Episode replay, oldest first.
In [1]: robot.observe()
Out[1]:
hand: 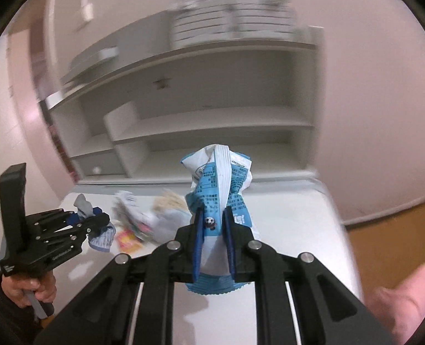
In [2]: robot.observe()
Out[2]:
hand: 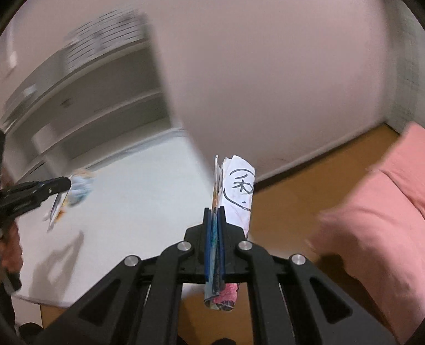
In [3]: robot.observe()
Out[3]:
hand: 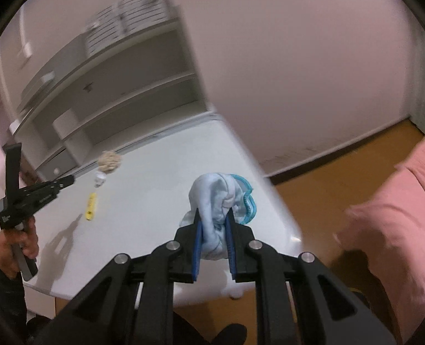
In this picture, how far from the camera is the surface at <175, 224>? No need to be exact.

approx. 22 centimetres

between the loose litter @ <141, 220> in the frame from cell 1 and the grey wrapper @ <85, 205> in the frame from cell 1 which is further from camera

the loose litter

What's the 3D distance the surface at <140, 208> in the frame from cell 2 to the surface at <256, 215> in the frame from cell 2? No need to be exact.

approx. 80 centimetres

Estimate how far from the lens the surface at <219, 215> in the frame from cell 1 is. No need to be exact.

approx. 11 centimetres

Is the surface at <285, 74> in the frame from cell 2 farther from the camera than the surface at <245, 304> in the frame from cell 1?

yes

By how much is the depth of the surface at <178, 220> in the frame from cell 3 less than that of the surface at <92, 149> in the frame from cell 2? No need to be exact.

32 centimetres

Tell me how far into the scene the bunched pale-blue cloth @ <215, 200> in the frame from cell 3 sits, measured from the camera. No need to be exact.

approx. 11 centimetres

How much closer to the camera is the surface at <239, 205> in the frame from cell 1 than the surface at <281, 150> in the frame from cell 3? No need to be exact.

76 centimetres

